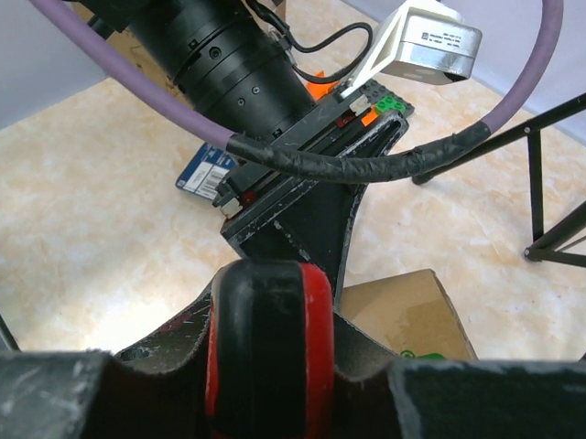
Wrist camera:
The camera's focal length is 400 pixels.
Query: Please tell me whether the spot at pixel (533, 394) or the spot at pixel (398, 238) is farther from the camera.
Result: Looks like the spot at pixel (398, 238).
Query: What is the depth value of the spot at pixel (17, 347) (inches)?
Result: 14.9 inches from the camera.
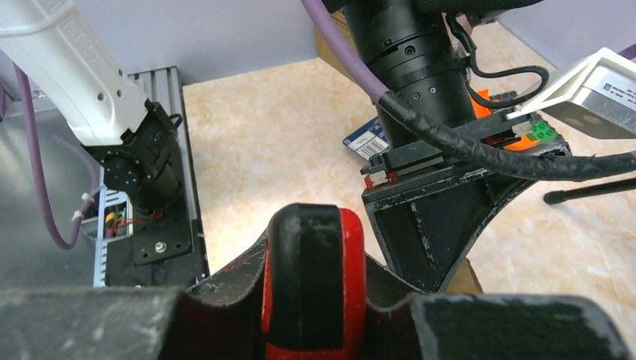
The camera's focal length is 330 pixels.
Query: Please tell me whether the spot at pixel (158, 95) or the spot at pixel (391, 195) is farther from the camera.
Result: Looks like the spot at pixel (158, 95).
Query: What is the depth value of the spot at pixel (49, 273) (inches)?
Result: 15.4 inches from the camera.
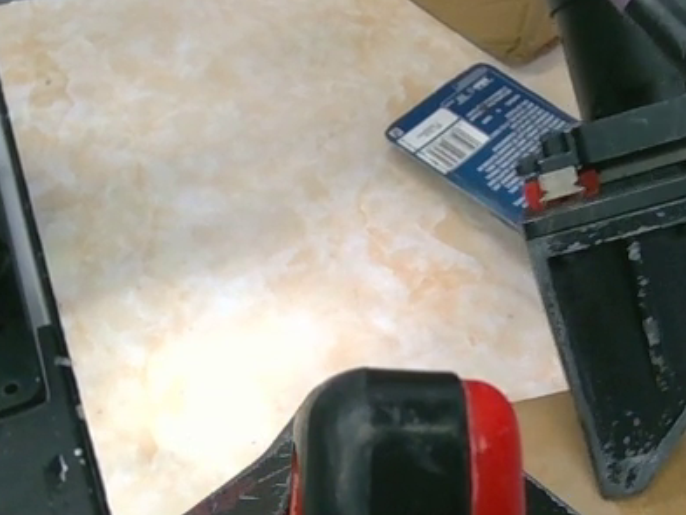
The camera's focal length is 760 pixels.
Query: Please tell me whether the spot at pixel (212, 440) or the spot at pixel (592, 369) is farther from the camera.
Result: Looks like the spot at pixel (212, 440).
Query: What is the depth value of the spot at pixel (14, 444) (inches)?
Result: 15.9 inches from the camera.
